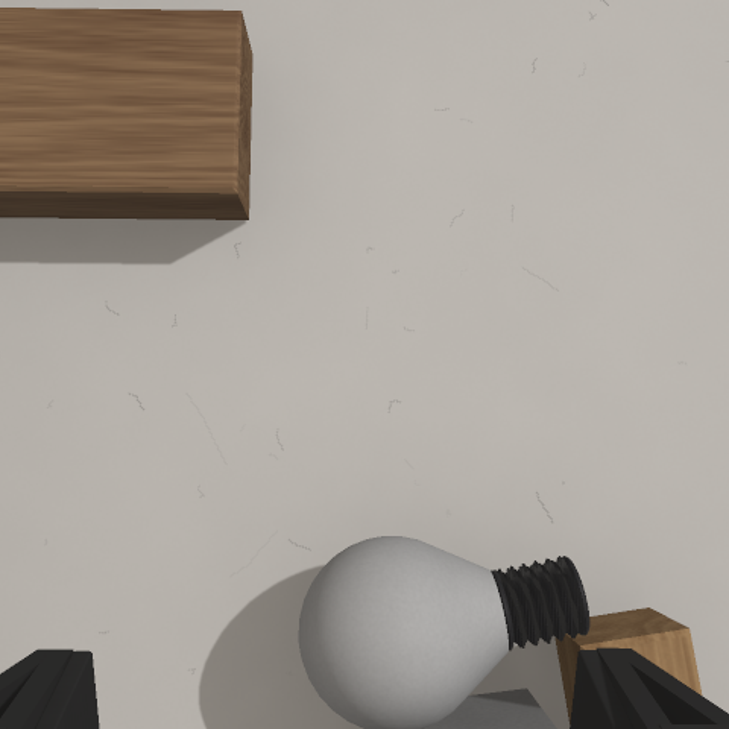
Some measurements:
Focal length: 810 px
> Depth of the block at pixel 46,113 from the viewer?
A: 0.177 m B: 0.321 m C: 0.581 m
A
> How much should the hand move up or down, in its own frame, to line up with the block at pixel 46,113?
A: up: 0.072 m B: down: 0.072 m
A
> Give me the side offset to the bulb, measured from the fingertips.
Right: 0.016 m.
